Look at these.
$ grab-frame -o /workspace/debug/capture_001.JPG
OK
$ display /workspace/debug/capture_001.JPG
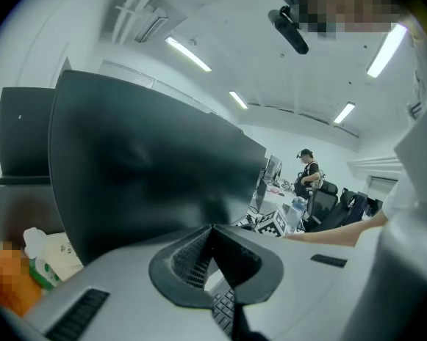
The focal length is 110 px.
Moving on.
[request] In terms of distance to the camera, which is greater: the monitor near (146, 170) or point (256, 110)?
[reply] Point (256, 110)
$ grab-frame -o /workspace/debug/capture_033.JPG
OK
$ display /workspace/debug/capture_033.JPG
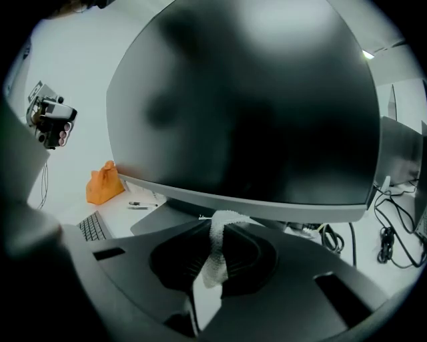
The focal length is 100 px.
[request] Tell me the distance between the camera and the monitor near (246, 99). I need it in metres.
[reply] Approximately 0.06 meters
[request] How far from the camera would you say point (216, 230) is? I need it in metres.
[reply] Approximately 0.09 meters
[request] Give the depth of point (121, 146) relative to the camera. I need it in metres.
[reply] Approximately 0.18 meters
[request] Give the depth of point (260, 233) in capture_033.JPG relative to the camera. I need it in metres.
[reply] Approximately 0.07 meters
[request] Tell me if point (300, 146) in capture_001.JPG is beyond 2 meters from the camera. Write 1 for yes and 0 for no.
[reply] 1
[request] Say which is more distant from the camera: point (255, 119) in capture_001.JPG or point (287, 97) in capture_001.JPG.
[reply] Point (255, 119) in capture_001.JPG
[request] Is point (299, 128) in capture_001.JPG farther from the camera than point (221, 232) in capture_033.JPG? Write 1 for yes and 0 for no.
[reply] 1
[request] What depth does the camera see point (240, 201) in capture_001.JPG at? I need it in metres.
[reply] Approximately 0.37 meters
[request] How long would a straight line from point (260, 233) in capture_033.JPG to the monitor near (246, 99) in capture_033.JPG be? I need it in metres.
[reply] Approximately 0.10 meters
